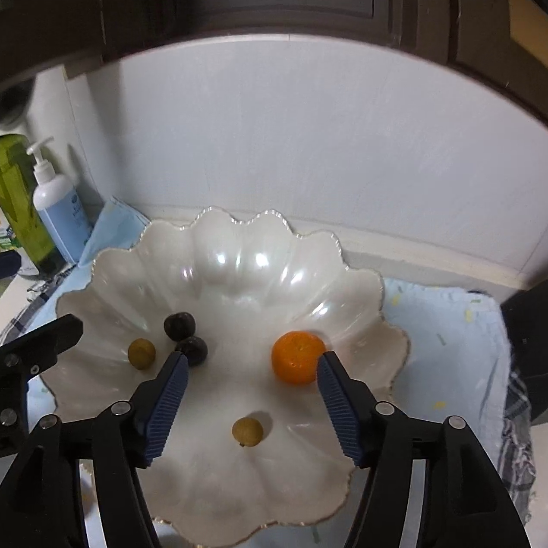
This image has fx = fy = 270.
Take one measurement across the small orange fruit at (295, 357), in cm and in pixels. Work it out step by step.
Physical span ≈ 4.3 cm
Endpoints: (286, 382), (305, 331)
Span in pixels = √((305 − 286)² + (382 − 331)²) = 54 px
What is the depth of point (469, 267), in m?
0.240
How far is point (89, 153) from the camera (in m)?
0.257
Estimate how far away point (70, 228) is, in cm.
27.9
